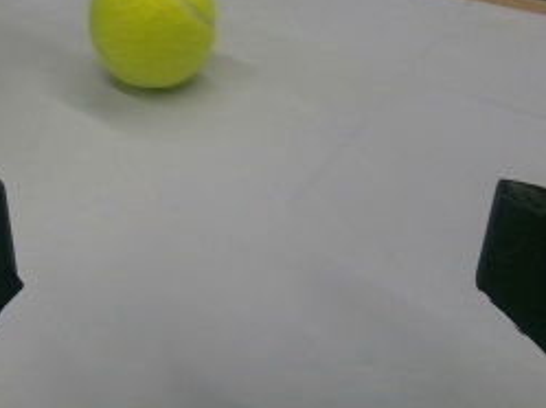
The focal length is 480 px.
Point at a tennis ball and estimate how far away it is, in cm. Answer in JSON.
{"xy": [152, 9], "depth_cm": 21.7}
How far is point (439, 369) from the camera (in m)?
0.139
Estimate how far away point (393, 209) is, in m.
0.190
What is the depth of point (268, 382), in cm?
13.7
